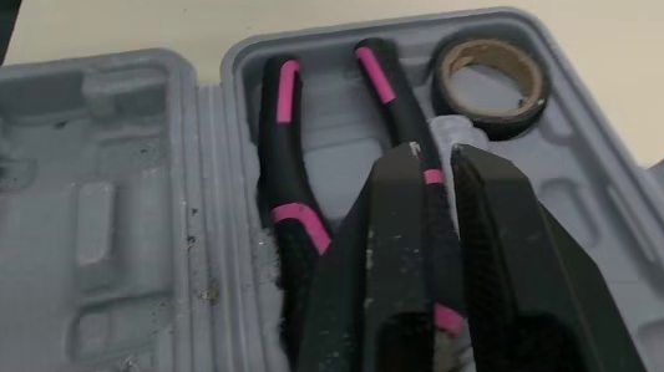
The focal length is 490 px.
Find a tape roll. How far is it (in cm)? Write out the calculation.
Position in the image: (500, 55)
Opposite edges: (435, 59), (542, 110)
Size in pixels = √((542 - 435)² + (110 - 59)²) = 119 px
True size ≈ 4.2 cm
Depth = focal length · true size / size in pixels = 490 · 4.2 / 119 = 17.3 cm
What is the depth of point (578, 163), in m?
0.162
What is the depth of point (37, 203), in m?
0.136
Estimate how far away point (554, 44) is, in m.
0.180
